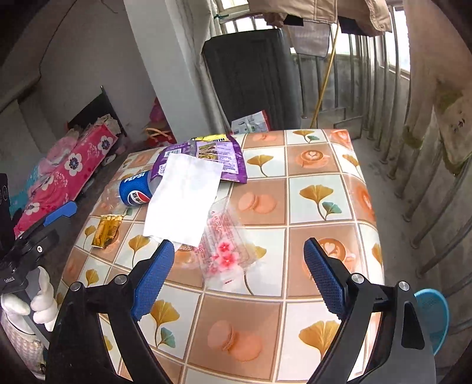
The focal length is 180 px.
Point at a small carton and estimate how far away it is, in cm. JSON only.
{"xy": [250, 123], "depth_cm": 95.1}
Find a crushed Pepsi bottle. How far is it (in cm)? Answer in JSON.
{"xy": [134, 190], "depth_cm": 30.1}
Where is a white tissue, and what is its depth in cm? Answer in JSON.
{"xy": [185, 198], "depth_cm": 28.3}
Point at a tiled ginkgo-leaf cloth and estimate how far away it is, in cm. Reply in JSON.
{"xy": [318, 165], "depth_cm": 30.2}
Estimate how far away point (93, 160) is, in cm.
162.9
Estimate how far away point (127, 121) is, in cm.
189.4
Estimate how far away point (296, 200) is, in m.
0.260
